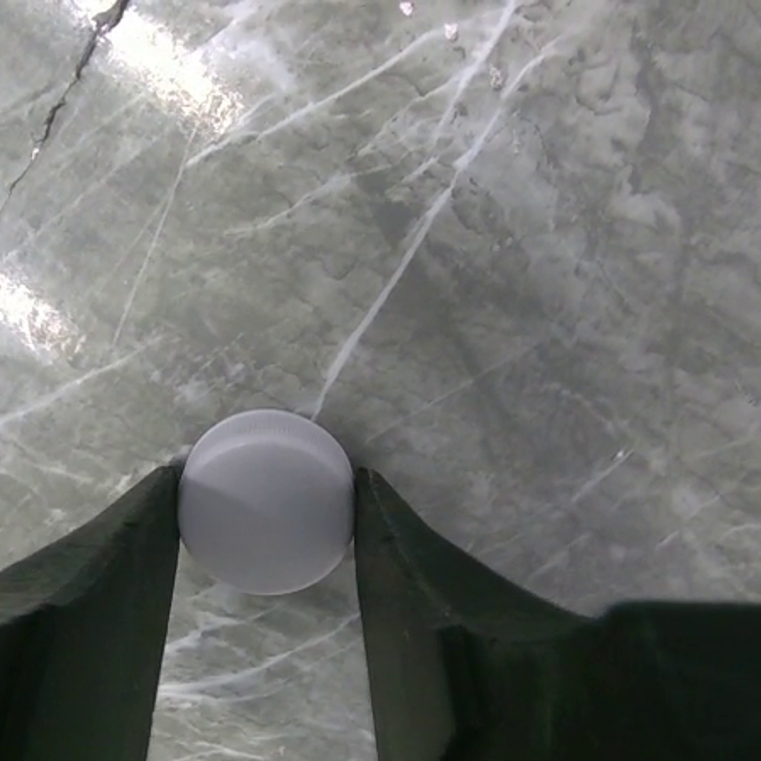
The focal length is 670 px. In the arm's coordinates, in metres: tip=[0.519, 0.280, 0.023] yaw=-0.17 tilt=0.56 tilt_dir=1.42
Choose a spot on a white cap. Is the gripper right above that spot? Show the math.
White cap: at (266, 492)
Going straight down, the gripper lands at: (265, 485)
Gap right in the picture ≈ 0.001 m
Gap up in the picture ≈ 0.003 m
Picture right, in the arm's axes = (cos(yaw), sin(yaw)) = (cos(-0.17), sin(-0.17)) = (0.986, -0.169)
Picture up, in the arm's axes = (-sin(yaw), cos(yaw)) = (0.169, 0.986)
Move = gap right × picture right + gap up × picture up = 0.001 × (0.986, -0.169) + 0.003 × (0.169, 0.986) = (0.001, 0.003) m
New position = tip + move = (0.519, 0.280) + (0.001, 0.003) = (0.520, 0.283) m
Distance to move = √(0.001² + 0.003²) = 0.003 m
Lined up (within 0.02 m)? 0.003 < 0.02, so yes
